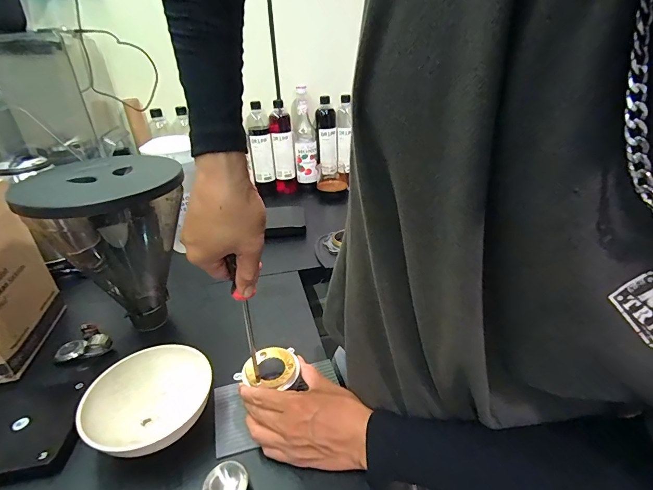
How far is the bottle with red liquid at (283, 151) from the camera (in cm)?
109.7
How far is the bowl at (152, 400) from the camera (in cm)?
43.2
